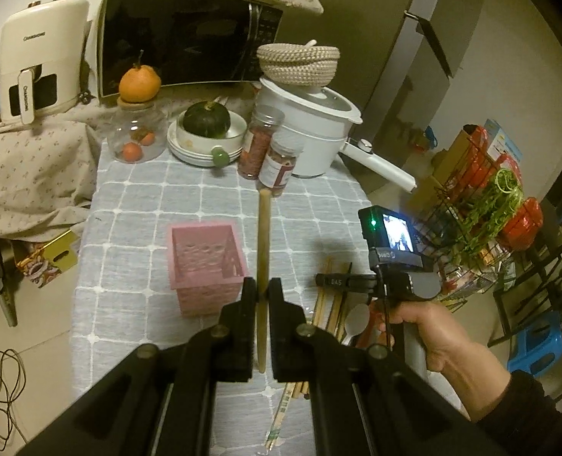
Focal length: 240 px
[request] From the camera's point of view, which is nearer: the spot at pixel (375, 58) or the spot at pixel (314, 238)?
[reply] The spot at pixel (314, 238)
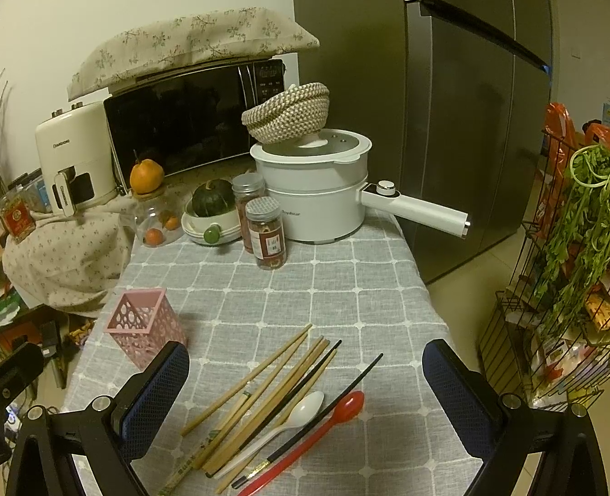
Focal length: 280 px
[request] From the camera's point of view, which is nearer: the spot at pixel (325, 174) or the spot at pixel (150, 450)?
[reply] The spot at pixel (150, 450)
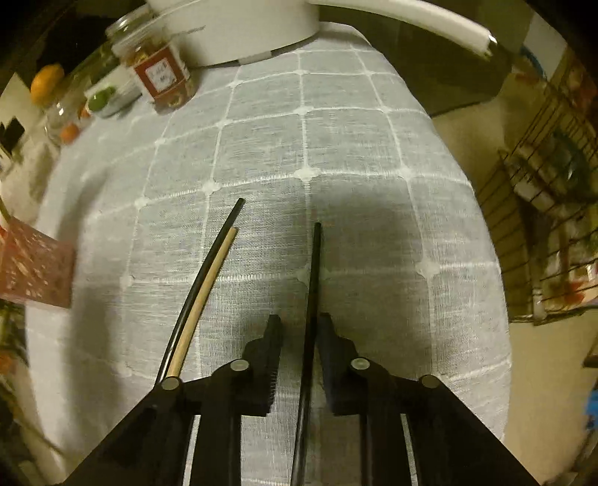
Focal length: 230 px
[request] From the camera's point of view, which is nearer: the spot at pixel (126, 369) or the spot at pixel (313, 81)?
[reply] The spot at pixel (126, 369)
